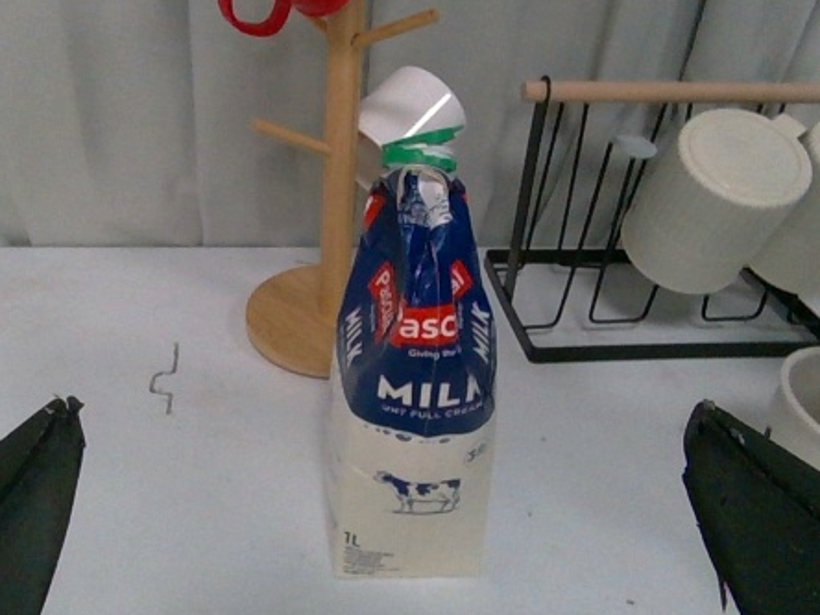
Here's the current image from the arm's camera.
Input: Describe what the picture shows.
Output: A blue and white milk carton with a green cap stands on a white surface between two dark gripper fingers, with a wooden mug tree and a black wire rack holding pale cups behind it.
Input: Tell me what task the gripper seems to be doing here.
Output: The open gripper seems to be lining up to grasp a milk carton.
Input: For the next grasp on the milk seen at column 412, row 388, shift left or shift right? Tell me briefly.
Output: In this image, the milk seen at column 412, row 388 sits on the gripper's right.
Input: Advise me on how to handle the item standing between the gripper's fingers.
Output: Grip the carton gently around its sides and keep it upright so it doesn't get crushed or spill.
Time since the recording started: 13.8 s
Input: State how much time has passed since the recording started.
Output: 13.8 seconds have passed since the recording started.
